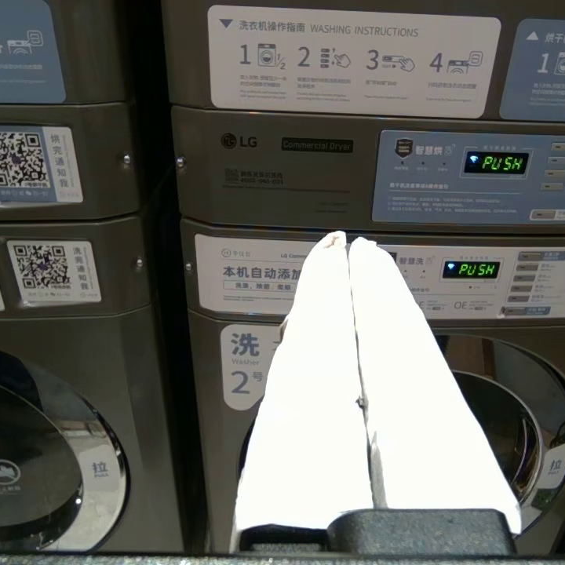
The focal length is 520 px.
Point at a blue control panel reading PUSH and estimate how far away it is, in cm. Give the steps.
Location: (465, 179)
Endpoints: (500, 224), (502, 134)
Apparent span = √((502 - 500)² + (224 - 134)²) = 90 px
Actual span ≈ 10.2 cm
Distance = focal length × actual span / apparent span = 520 × 10.2 / 90 = 58.9 cm
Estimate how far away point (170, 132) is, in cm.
63.4
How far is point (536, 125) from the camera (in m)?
0.546
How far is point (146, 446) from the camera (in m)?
0.810
